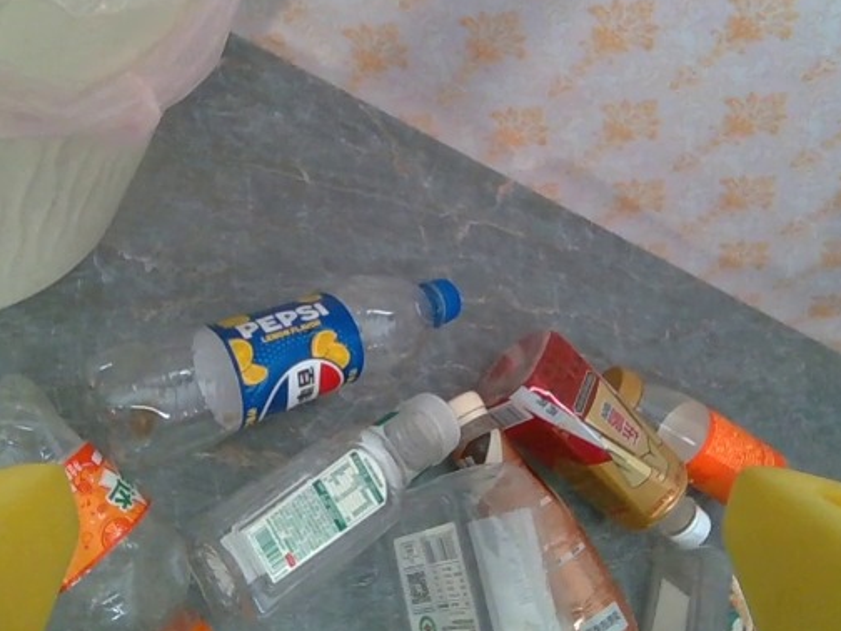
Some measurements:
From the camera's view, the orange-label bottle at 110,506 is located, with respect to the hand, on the left.
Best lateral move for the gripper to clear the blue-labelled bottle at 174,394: right.
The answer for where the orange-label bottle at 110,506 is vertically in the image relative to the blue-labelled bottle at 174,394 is down.
